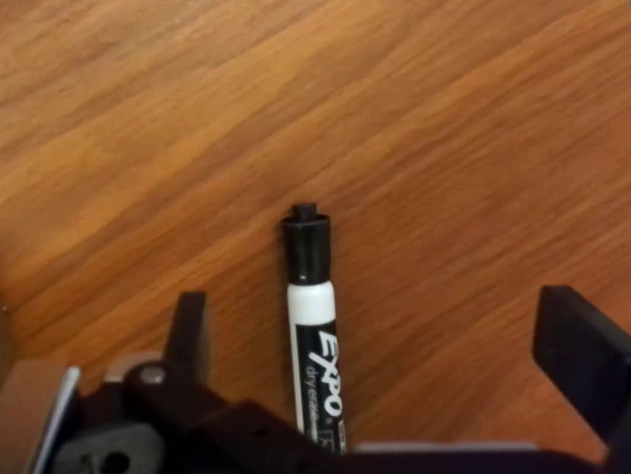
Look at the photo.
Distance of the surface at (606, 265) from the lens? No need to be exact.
I'd say 0.25 m.
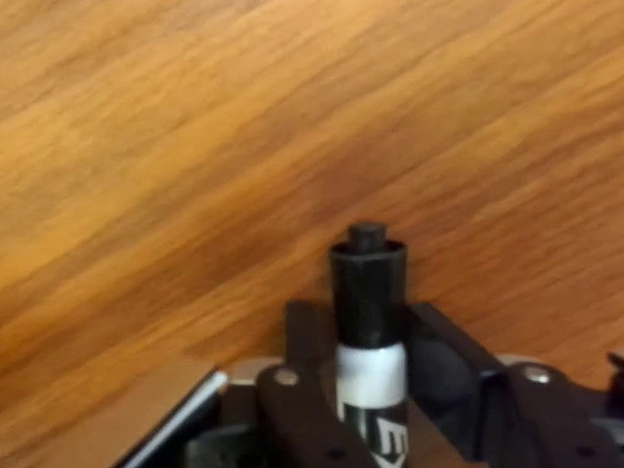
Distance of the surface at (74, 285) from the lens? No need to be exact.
I'd say 0.17 m.
